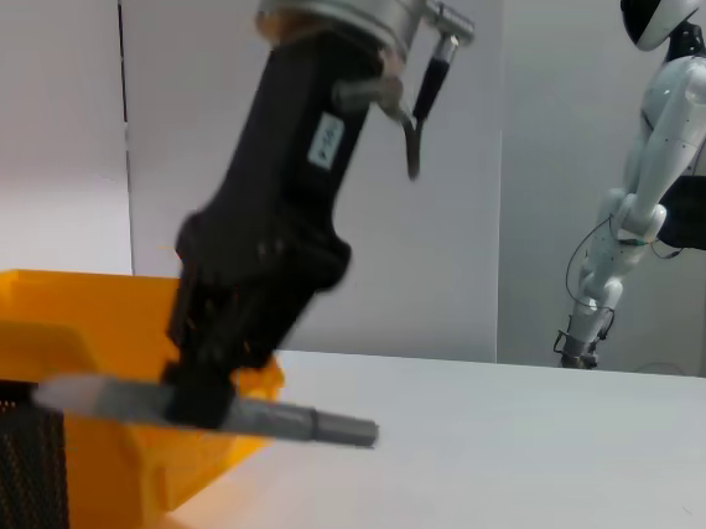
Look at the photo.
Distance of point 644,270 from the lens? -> Estimated at 2.22 metres.
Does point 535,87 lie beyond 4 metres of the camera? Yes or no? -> no
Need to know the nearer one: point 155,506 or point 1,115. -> Point 155,506 is closer.
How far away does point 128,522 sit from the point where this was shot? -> The depth is 0.35 metres.
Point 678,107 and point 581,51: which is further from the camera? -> Point 581,51 sits farther back.
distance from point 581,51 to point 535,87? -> Straight line: 0.16 metres.
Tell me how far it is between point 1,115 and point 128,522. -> Looks like 0.41 metres.
